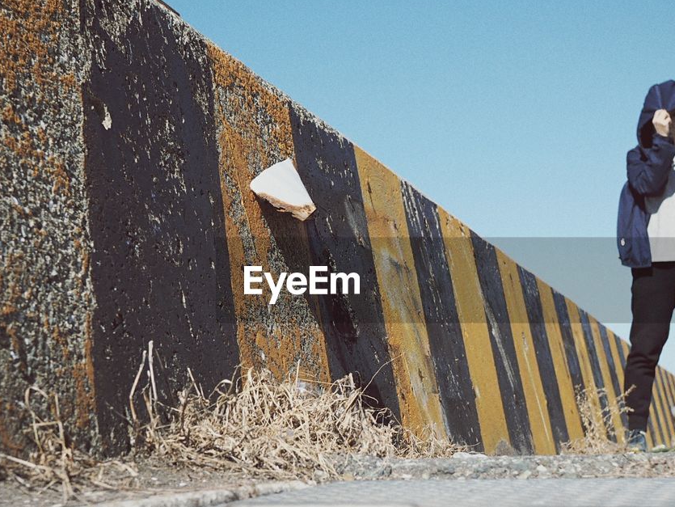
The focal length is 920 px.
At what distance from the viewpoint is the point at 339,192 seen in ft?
12.8

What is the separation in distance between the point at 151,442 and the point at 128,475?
0.76ft

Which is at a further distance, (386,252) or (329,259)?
(386,252)

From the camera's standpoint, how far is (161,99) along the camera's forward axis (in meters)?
2.70

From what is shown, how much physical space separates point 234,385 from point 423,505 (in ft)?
4.08

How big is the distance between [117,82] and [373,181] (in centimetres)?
202

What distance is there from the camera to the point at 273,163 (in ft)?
11.0

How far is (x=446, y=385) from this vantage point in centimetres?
447

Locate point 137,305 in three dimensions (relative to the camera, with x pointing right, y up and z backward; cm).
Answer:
(-50, -13, -232)

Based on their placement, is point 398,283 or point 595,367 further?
point 595,367

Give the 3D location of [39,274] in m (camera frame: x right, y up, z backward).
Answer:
(-0.64, -0.05, -1.99)

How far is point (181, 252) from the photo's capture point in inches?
103

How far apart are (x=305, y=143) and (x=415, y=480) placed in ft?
5.93

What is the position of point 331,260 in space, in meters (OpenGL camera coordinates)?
(-0.02, -0.03, -3.64)

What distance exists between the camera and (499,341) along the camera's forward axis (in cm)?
563

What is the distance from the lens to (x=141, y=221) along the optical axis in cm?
242

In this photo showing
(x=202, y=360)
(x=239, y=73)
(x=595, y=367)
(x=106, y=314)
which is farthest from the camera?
(x=595, y=367)

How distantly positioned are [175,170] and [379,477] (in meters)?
1.05

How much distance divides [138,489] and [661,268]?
2.84 meters

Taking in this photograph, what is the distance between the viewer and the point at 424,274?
15.5 ft

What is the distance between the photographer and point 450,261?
5.22 metres

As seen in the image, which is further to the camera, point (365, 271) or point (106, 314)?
point (365, 271)

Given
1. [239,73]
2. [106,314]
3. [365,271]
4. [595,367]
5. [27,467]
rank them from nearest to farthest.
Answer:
[27,467] → [106,314] → [239,73] → [365,271] → [595,367]
